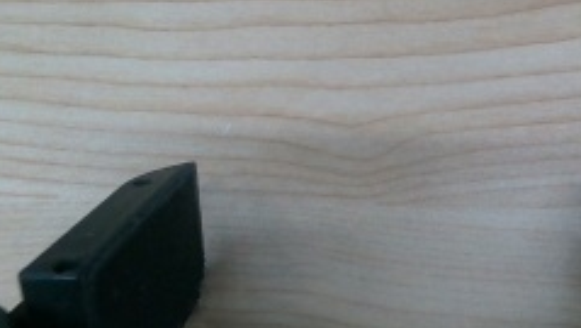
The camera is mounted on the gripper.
depth to the spot at (399, 13):
134 mm
point-to-point distance the spot at (492, 25)–the spot at (475, 142):
35 mm
the spot at (492, 25) distance from lens:
129 mm
depth of the spot at (25, 159):
125 mm
estimated depth of the spot at (44, 244):
114 mm
est. distance the spot at (25, 159) to the spot at (399, 13):
95 mm
